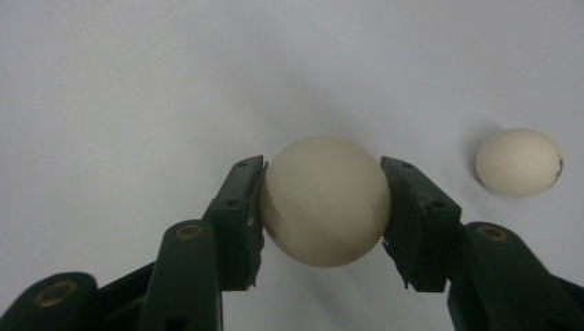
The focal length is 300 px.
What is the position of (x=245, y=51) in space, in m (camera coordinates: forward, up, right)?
(0.192, 0.073, -0.029)

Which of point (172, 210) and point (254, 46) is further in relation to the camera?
point (254, 46)

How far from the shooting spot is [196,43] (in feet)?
0.62

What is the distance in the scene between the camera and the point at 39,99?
0.17 m

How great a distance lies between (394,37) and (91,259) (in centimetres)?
23.0

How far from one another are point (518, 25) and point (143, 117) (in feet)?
0.89

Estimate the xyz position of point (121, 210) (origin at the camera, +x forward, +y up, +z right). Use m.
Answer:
(0.164, -0.025, -0.093)

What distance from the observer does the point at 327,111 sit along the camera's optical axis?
0.623 feet

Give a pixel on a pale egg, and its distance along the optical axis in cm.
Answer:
(322, 200), 6.6 cm

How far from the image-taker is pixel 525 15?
0.22 meters

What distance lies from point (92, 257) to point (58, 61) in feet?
0.39

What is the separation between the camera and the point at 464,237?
0.07m

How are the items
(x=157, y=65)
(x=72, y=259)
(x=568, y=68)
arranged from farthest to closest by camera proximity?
(x=568, y=68) → (x=157, y=65) → (x=72, y=259)

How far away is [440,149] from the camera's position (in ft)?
0.63

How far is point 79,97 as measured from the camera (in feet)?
0.57

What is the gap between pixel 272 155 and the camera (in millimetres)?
180

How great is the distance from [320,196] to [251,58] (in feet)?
0.49
